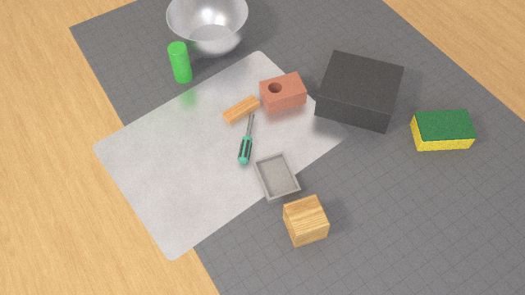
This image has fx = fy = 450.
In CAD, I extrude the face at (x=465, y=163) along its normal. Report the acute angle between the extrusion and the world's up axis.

Approx. 0 deg

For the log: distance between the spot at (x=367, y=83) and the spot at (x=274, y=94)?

Approx. 6 inches

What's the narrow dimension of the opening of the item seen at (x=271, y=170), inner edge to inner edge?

Approx. 2 inches

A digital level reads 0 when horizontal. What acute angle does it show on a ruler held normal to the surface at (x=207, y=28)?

Approx. 88 deg

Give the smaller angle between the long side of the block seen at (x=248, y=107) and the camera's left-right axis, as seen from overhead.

Approx. 37 deg

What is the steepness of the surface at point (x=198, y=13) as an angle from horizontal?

Approx. 58 deg

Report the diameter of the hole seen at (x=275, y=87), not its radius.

Approx. 1 inch

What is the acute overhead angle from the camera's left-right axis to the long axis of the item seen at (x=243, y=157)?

Approx. 82 deg

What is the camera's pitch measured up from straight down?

Approx. 32 deg

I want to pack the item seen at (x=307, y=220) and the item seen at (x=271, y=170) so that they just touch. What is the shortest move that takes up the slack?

Approx. 1 inch

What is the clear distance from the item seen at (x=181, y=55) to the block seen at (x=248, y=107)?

Approx. 4 inches

